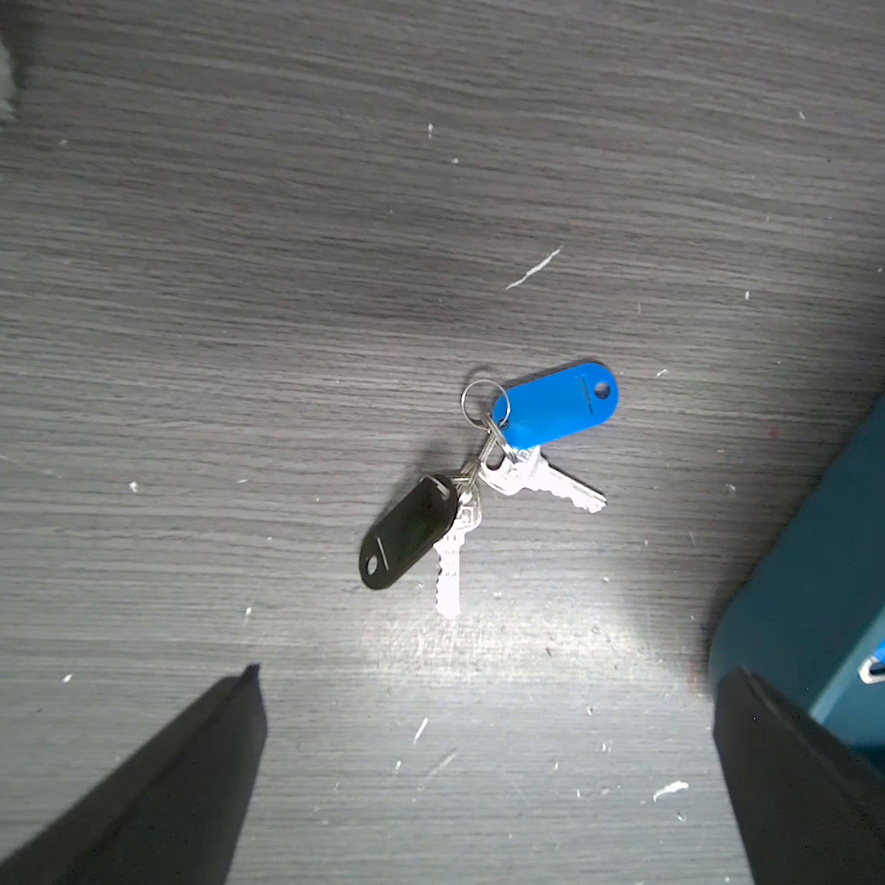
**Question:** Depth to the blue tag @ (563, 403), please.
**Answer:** 7.2 inches

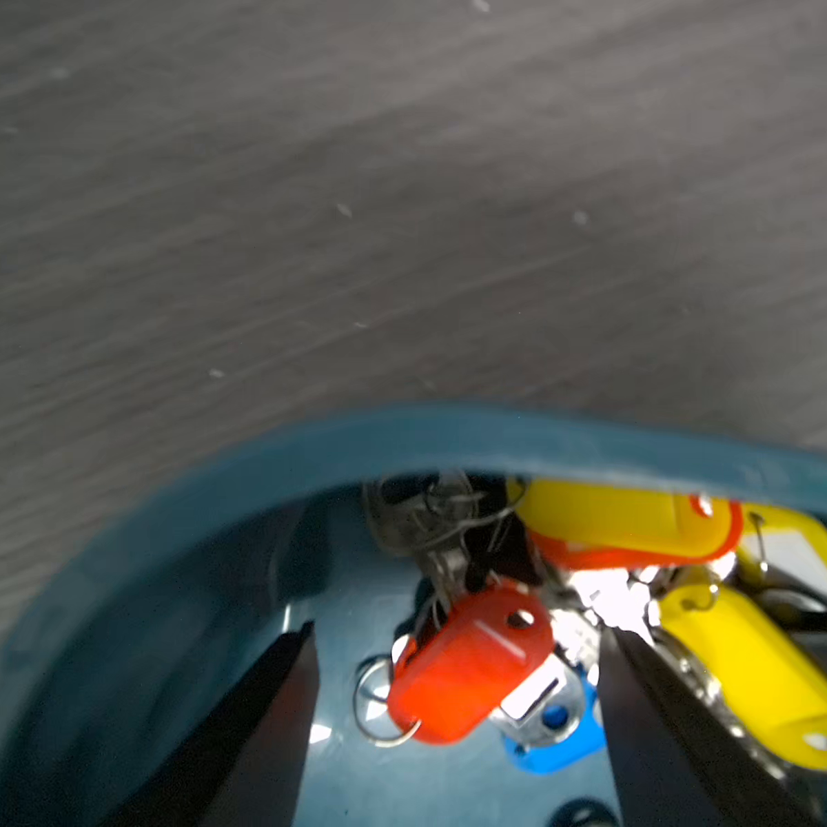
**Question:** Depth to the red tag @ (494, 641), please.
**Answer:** 3.8 inches

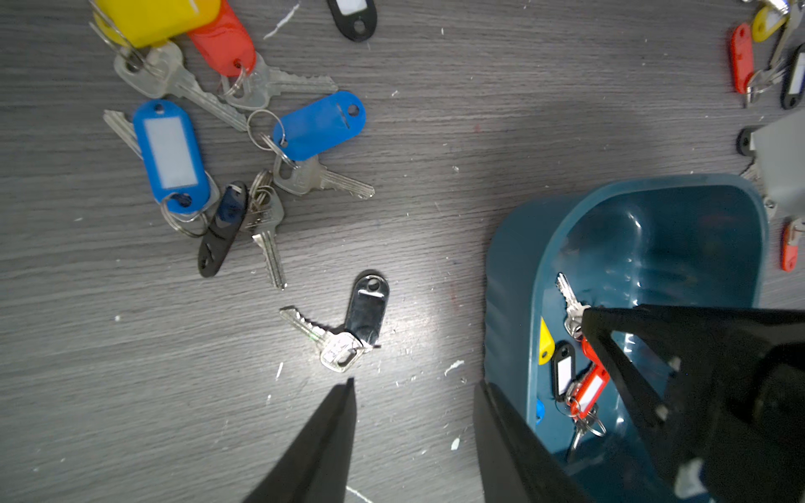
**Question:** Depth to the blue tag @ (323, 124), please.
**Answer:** 5.7 inches

